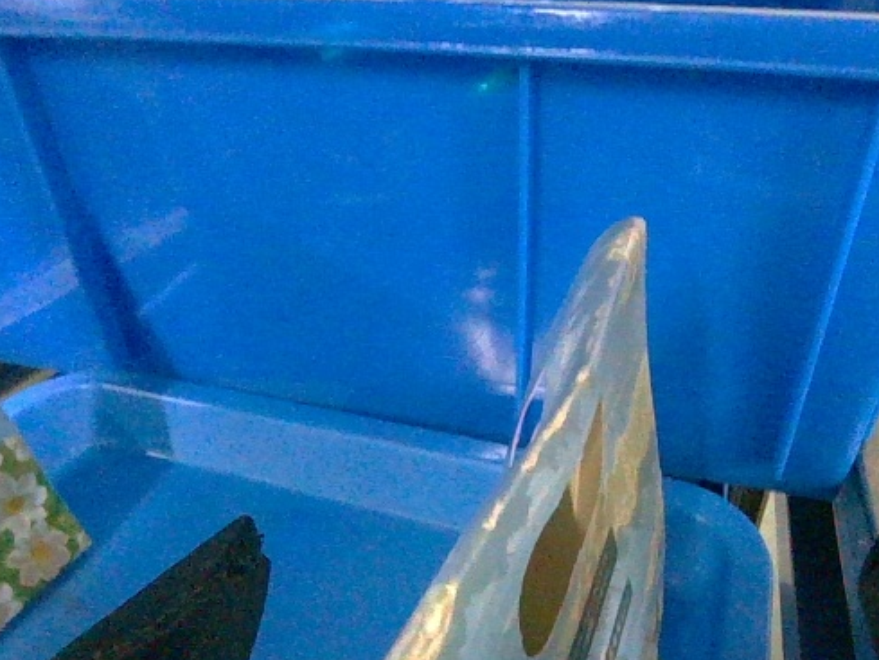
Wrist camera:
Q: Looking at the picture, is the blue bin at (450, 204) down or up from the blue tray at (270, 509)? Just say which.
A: up
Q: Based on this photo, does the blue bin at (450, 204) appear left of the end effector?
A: Yep.
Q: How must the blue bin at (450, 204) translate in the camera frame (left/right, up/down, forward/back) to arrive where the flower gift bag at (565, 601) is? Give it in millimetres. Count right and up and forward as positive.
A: 26, -91, -133
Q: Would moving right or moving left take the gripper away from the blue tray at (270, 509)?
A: right
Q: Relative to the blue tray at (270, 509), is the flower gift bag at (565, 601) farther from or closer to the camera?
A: closer
